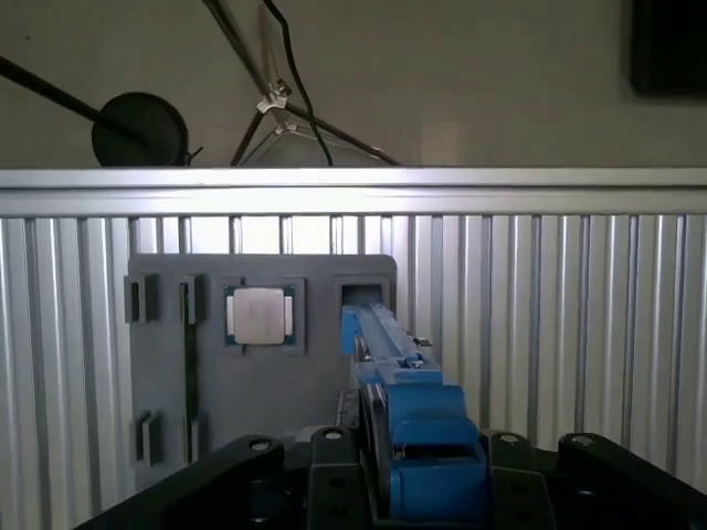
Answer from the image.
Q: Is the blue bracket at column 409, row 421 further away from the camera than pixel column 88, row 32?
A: no
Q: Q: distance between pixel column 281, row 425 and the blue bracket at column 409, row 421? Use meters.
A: roughly 0.266m
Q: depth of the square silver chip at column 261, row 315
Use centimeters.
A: 32.2cm or so.
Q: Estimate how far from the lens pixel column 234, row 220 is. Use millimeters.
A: The depth is 340mm.
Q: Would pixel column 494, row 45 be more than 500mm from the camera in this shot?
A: yes
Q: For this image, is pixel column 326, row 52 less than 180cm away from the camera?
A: yes
